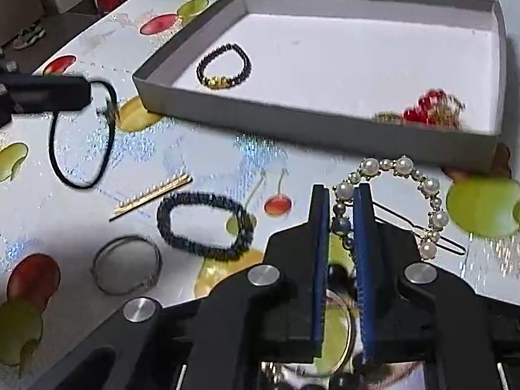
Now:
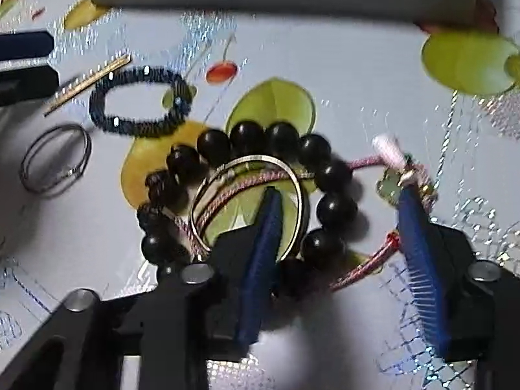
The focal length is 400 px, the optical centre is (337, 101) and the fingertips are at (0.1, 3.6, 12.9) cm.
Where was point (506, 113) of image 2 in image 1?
[510, 254]
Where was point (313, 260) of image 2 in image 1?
[360, 371]
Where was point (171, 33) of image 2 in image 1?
[227, 157]
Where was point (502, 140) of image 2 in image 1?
[505, 277]
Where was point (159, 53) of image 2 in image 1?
[218, 177]
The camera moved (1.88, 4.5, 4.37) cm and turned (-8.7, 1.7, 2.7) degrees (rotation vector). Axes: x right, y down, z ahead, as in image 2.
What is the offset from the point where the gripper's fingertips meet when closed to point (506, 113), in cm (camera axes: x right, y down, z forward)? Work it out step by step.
In image 1: (510, 254)
Lens distortion: too large to triangulate
Estimated depth: about 16.7 cm
Right of the camera: about 7.5 cm
Down from the camera: about 0.5 cm
From the fingertips = (right, down, depth) - fingertips = (7.5, 0.5, 16.7) - (0.1, 3.6, 12.9) = (7.4, -3.1, 3.8) cm
Is that point where the fingertips would close? no
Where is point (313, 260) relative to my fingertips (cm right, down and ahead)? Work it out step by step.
In image 1: (360, 371)
Lens distortion: too large to triangulate
Estimated depth: about 12.3 cm
Right of the camera: about -0.8 cm
Down from the camera: about 5.2 cm
From the fingertips = (right, down, depth) - fingertips = (-0.8, 5.2, 12.3) - (0.1, 3.6, 12.9) = (-0.9, 1.6, -0.6) cm
Is that point where the fingertips would close? maybe
